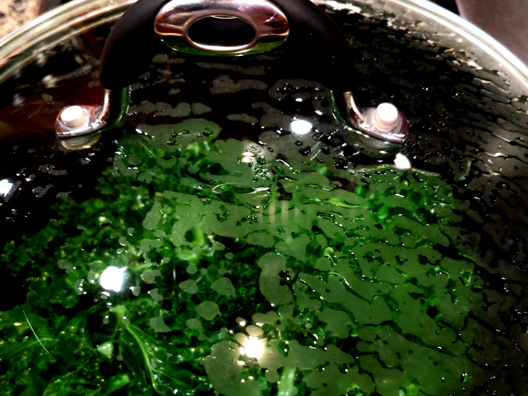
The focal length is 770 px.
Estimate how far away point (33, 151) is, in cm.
35.3
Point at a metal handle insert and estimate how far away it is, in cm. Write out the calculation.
Pixel: (219, 16)
Opposite edges: (155, 20), (288, 23)
Apparent size = √((288 - 155)² + (23 - 20)²) = 133 px
True size ≈ 5.0 cm
Distance from the camera = focal length · true size / apparent size = 770 · 5.0 / 133 = 28.9 cm
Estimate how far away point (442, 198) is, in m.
0.33
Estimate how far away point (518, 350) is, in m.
0.32
